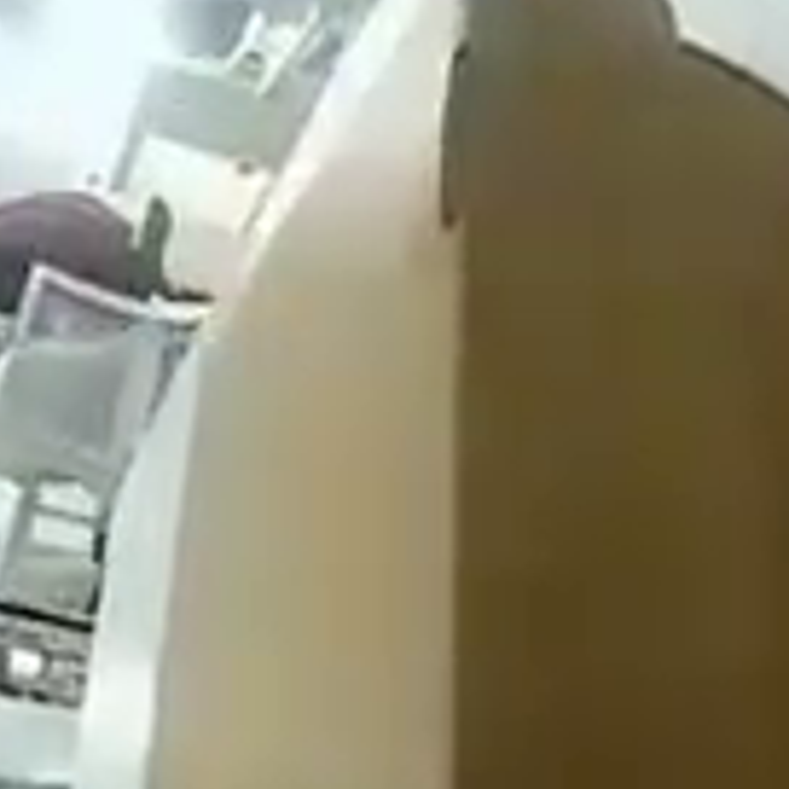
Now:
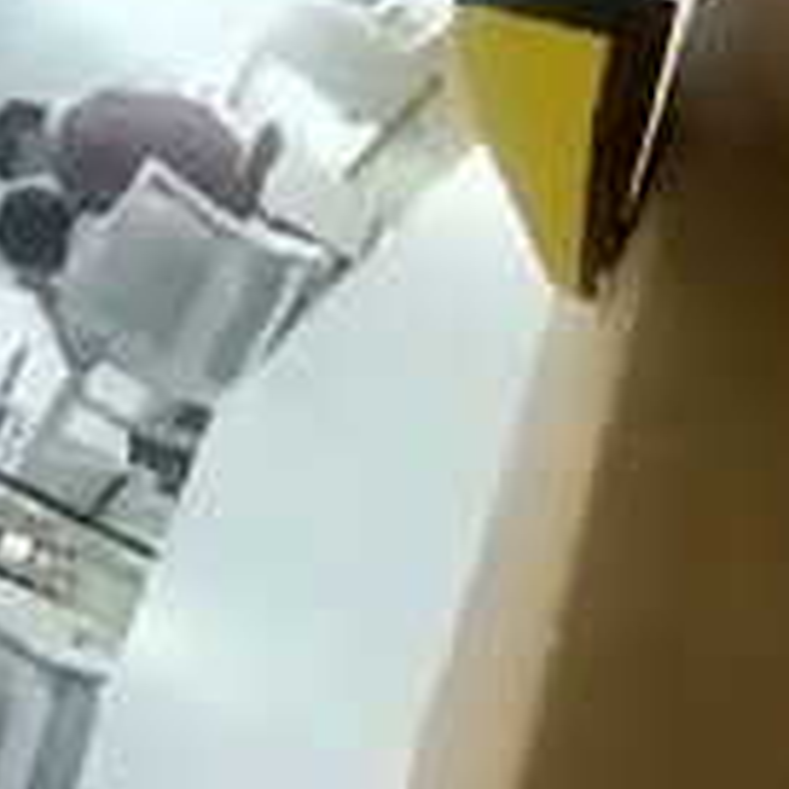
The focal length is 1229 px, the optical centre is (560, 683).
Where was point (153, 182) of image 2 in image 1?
[45, 286]
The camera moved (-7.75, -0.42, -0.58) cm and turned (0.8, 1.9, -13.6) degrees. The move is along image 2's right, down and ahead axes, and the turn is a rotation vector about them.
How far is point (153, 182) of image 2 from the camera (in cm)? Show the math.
In image 1: (45, 286)
Lens distortion: too large to triangulate
Depth by eye ≈ 272.5 cm
